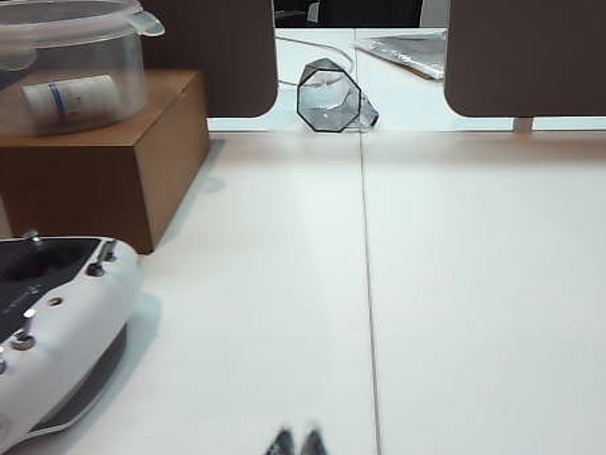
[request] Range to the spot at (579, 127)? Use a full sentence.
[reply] The spot at (579, 127) lies at roughly 73.1 centimeters from the camera.
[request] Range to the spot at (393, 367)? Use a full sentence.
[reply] The spot at (393, 367) lies at roughly 36.1 centimeters from the camera.
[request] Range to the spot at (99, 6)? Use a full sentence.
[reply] The spot at (99, 6) lies at roughly 53.0 centimeters from the camera.
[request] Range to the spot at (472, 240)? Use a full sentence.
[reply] The spot at (472, 240) lies at roughly 49.2 centimeters from the camera.
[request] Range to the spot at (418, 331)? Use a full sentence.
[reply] The spot at (418, 331) lies at roughly 39.0 centimeters from the camera.
